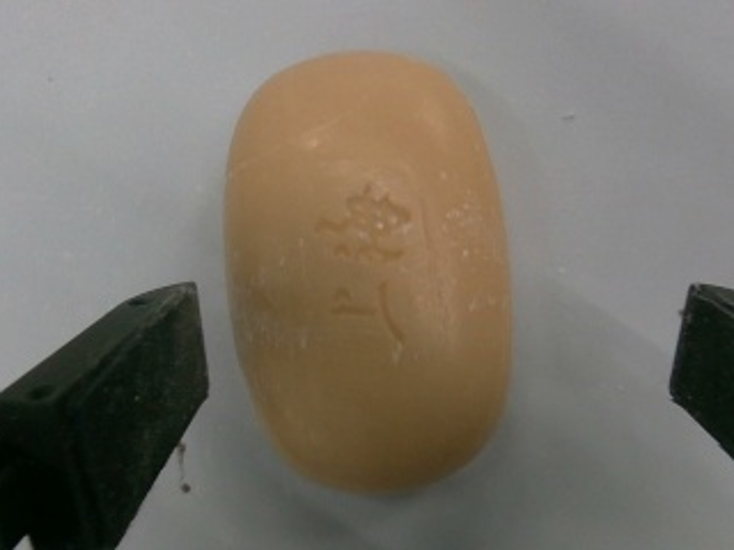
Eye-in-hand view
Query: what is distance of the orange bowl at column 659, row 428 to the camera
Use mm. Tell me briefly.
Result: I can't spot any orange bowl.
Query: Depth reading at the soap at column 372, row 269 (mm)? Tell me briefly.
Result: The soap at column 372, row 269 sits about 90 mm away.
